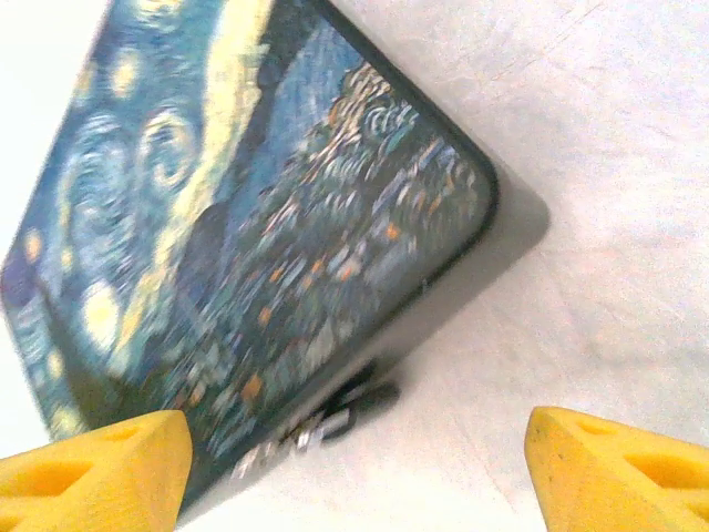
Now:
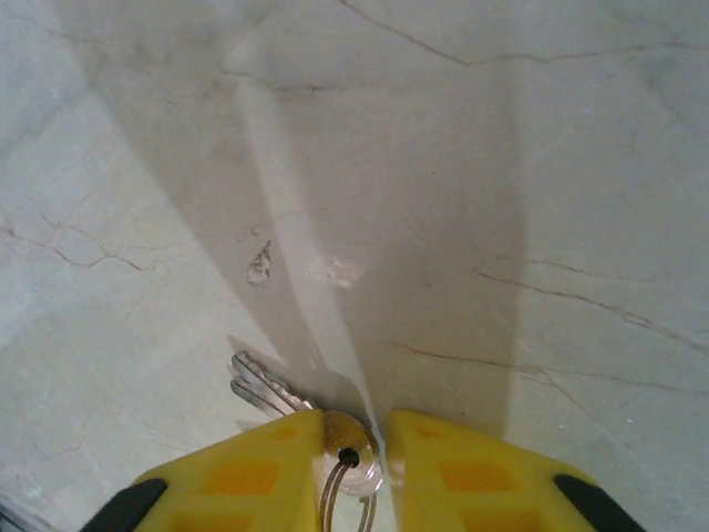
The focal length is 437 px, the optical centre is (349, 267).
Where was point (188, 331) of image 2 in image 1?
out of view
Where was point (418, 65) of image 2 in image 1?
out of view
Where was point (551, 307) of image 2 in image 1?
out of view
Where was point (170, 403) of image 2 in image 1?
out of view
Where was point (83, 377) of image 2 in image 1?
out of view
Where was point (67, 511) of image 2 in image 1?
out of view
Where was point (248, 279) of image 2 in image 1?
out of view
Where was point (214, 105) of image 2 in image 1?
out of view
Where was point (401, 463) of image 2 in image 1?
on the gripper
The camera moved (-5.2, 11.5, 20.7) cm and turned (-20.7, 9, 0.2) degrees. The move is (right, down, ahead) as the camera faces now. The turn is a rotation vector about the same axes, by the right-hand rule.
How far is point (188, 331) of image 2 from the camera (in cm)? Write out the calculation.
Match in image 1: out of view, so can't triangulate
Depth: about 10.8 cm
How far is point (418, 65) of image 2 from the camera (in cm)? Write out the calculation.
Match in image 1: out of view, so can't triangulate
Depth: about 6.5 cm
